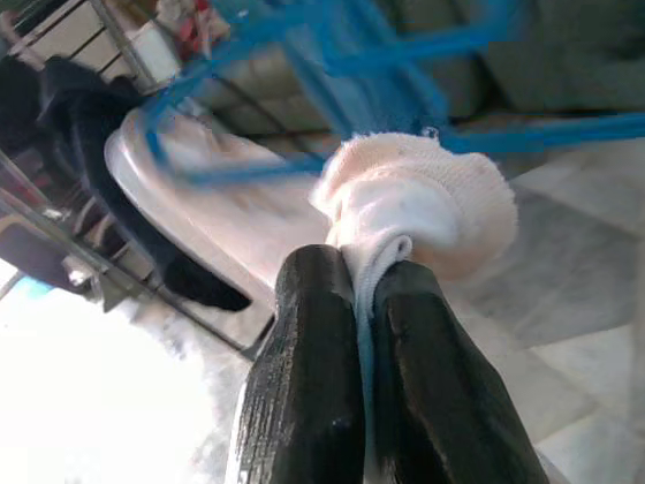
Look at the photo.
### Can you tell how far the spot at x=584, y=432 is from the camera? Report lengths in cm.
The depth is 72.5 centimetres.

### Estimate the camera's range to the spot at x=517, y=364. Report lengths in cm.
It's about 82.0 centimetres away.

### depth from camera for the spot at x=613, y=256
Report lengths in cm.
Its depth is about 84.9 centimetres.

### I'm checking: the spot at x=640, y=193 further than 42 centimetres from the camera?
yes

